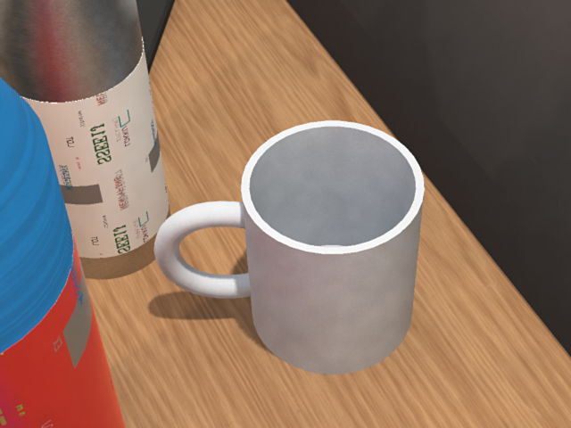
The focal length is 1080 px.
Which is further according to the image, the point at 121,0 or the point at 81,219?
the point at 81,219

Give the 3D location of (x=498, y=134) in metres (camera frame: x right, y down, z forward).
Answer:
(0.111, -0.042, 0.564)

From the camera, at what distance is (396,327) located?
0.438 metres

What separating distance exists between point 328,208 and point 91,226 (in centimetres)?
10.1

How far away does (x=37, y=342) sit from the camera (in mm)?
282

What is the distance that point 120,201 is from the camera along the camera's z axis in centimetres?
44.7

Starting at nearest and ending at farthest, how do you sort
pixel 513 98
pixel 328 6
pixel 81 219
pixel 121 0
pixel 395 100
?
pixel 121 0 < pixel 81 219 < pixel 513 98 < pixel 395 100 < pixel 328 6

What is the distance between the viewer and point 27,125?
264 millimetres

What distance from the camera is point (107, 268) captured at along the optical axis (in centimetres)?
47.4

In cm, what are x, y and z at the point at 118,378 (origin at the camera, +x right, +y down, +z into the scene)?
(-6.9, 6.8, 44.5)

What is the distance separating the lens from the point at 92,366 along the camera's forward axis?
12.53 inches

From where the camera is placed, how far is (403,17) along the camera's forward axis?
620 mm

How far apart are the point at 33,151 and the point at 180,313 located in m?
0.213

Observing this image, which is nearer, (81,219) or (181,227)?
(181,227)

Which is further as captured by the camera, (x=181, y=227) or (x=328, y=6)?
(x=328, y=6)

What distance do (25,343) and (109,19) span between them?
0.505 ft

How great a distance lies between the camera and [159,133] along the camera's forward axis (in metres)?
0.541

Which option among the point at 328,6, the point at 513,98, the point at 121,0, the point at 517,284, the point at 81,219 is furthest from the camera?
the point at 328,6

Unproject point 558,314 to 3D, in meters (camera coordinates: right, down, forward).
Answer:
(0.144, 0.053, 0.572)

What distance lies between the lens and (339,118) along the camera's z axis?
544 millimetres

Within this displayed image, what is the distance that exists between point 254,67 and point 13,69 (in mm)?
198

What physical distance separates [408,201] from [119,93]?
0.392 ft
